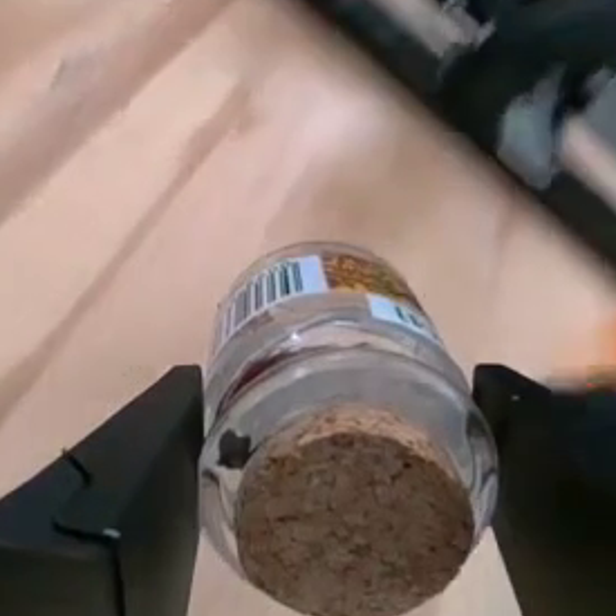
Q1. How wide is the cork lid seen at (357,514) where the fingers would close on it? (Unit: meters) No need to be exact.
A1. ~0.03 meters

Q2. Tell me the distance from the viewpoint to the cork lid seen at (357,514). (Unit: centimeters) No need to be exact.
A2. ~8 centimeters

